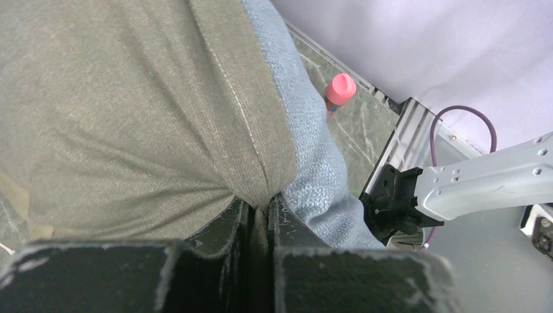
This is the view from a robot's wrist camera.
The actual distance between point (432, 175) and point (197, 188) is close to 13.9 in.
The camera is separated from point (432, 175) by 15.1 in.
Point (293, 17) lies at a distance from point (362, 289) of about 27.9 in.
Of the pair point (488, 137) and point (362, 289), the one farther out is point (488, 137).
